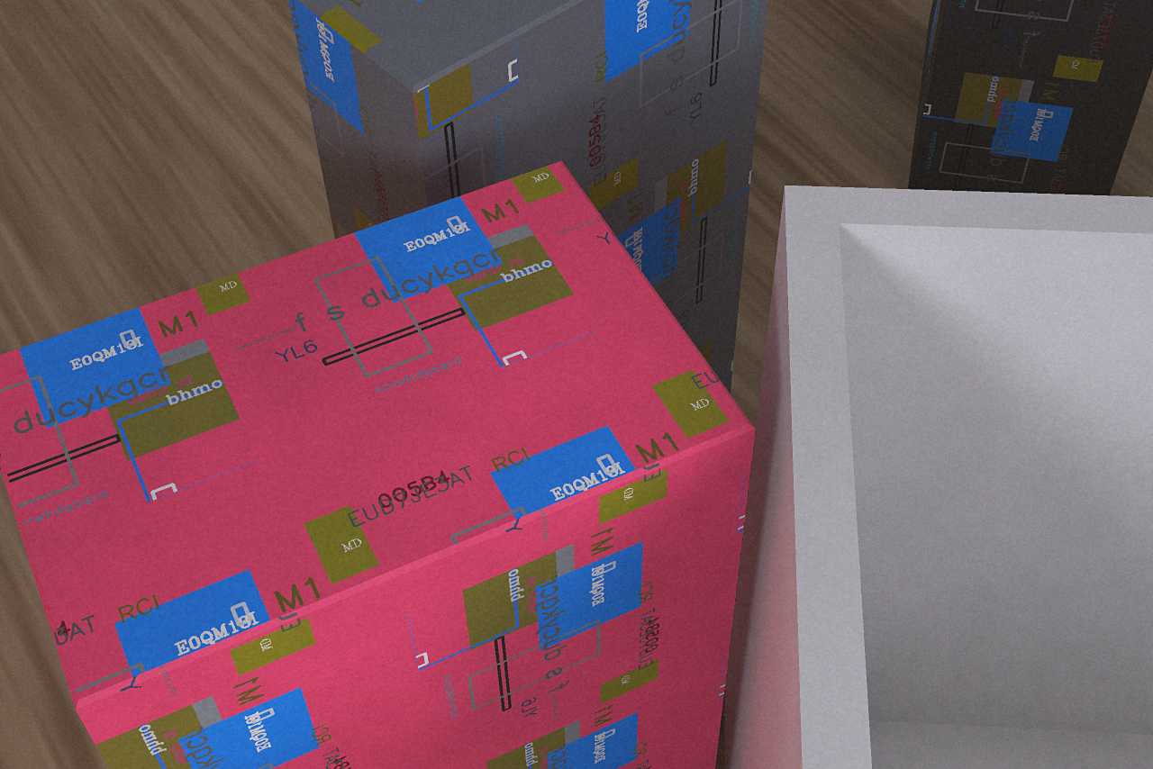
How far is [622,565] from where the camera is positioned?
24.2cm

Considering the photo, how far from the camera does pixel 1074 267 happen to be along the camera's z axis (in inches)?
9.88

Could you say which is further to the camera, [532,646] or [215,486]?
[532,646]

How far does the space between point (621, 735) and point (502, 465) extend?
0.083 meters

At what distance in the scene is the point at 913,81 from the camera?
53.0 cm

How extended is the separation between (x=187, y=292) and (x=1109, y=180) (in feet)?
1.052

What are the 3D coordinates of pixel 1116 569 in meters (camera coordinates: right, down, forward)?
(0.111, 0.038, 0.317)

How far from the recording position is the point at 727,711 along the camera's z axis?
368 mm

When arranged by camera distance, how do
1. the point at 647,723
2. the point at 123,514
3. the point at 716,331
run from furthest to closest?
the point at 716,331 → the point at 647,723 → the point at 123,514

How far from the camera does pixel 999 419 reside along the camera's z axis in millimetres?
282

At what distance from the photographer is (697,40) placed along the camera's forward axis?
0.321m

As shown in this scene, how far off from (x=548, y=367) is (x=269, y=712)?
0.066 metres

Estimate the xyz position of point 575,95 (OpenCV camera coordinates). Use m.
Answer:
(0.000, -0.057, 0.304)

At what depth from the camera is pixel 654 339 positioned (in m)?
0.241

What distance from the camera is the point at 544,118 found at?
0.991ft

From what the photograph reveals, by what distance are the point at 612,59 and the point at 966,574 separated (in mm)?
129

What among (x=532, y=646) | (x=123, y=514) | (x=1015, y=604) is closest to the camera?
(x=123, y=514)

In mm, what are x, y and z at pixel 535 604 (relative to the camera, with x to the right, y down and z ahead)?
(-6, 34, 238)

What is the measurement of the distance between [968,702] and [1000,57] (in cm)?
19.1

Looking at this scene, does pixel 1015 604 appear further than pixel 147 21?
No

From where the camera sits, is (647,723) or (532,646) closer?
(532,646)

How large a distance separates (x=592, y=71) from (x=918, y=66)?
10.37 inches

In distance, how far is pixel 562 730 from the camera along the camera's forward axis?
274mm
